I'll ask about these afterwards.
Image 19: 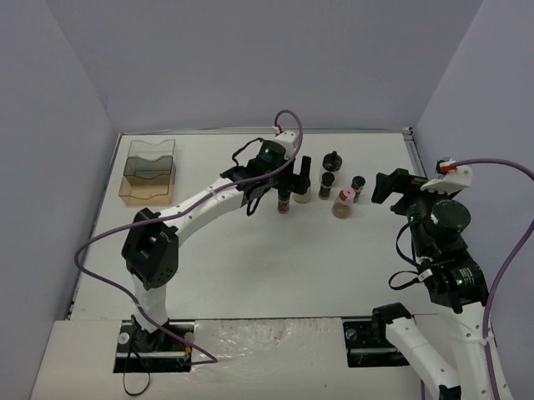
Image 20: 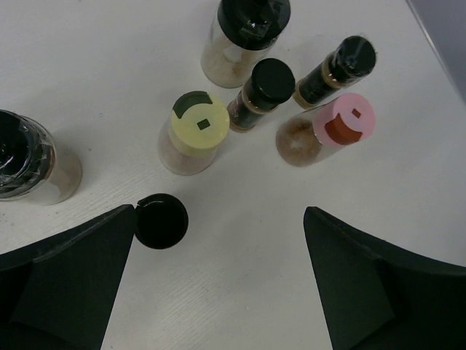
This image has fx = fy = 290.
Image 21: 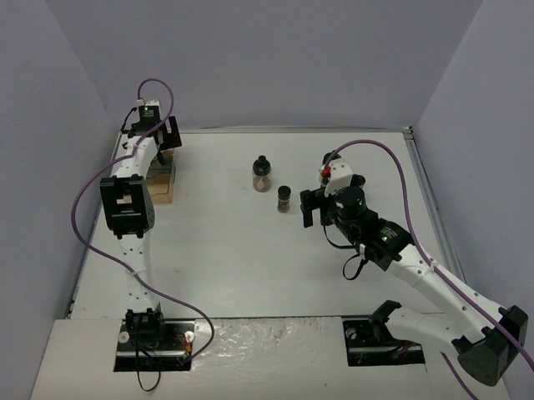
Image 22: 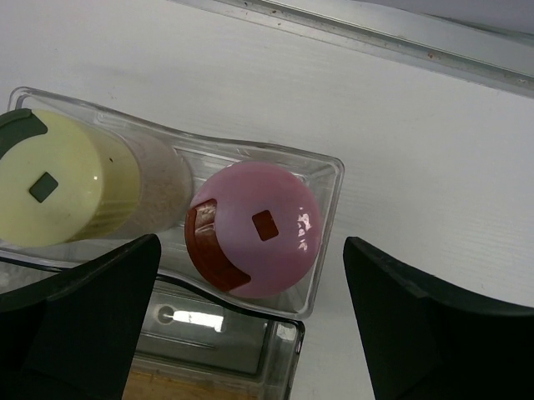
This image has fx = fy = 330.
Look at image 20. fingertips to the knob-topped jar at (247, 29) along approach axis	17 cm
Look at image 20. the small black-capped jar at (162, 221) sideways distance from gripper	4 cm to the left
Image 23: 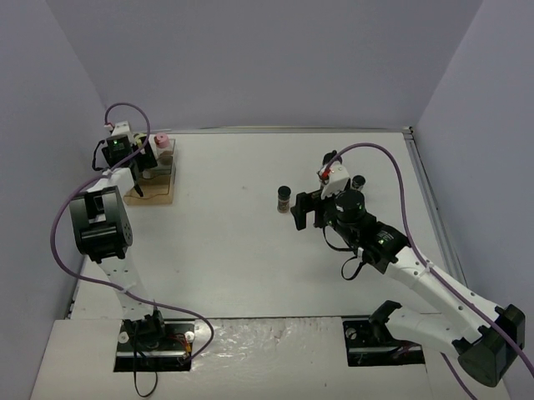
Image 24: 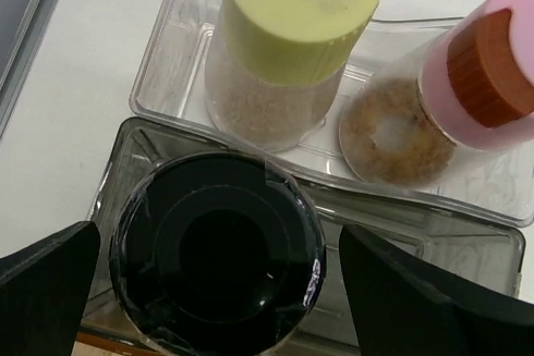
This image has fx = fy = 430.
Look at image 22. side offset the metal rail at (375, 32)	8 cm to the right
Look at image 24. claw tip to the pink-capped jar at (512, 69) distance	10 cm
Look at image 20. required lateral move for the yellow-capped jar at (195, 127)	Left
